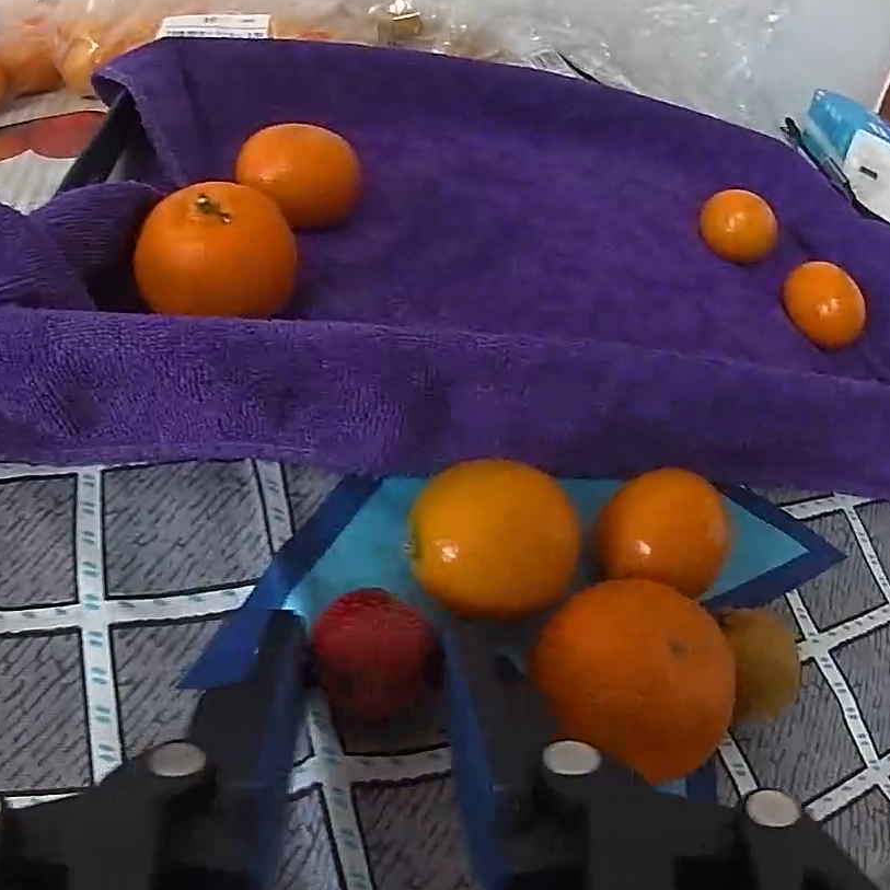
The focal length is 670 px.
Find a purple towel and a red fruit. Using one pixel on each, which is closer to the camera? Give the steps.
Purple towel: at (490, 312), depth ≈ 19.5 cm
Red fruit: at (374, 650), depth ≈ 11.3 cm
Comparison: 11.3 < 19.5
Closer: red fruit
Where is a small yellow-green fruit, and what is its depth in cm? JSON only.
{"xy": [763, 665], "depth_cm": 11.8}
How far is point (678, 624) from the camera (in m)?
0.109
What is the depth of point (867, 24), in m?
0.391
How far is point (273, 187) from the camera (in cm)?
19.3
